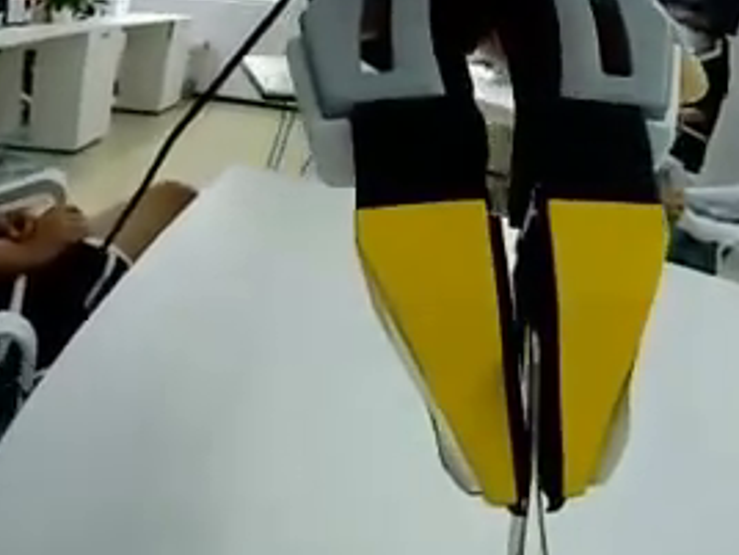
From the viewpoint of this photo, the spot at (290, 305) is 0.485 m away.
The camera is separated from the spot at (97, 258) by 0.785 m.
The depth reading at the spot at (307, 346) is 0.435 m.
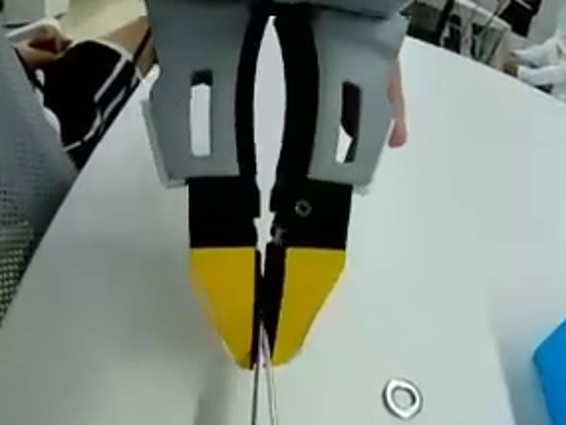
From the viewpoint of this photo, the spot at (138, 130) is 0.287 m away.
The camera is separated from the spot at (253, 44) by 0.128 m.
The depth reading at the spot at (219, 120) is 0.123 m.
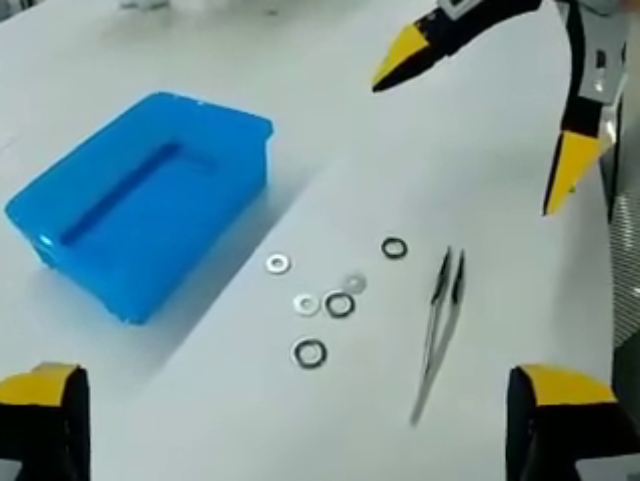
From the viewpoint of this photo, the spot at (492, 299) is 0.254 m away.
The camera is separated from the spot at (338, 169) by 0.337 m.
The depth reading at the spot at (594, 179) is 0.335 m.
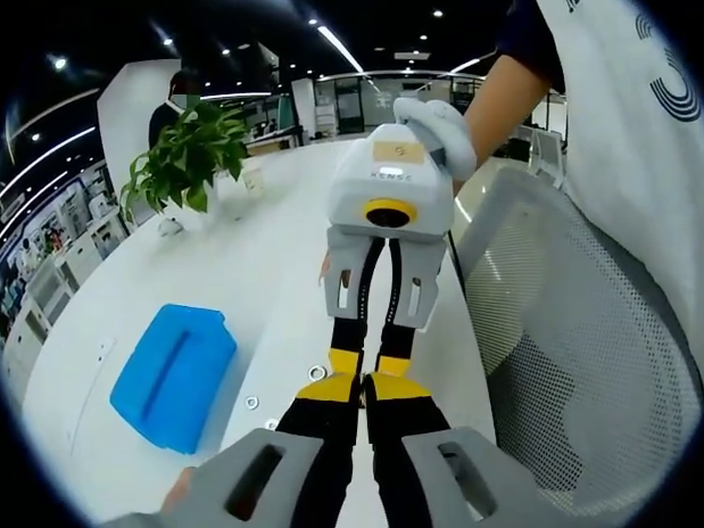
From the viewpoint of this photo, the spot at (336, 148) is 1.263 m away.
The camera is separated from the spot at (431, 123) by 0.104 m.
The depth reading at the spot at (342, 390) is 0.092 m.
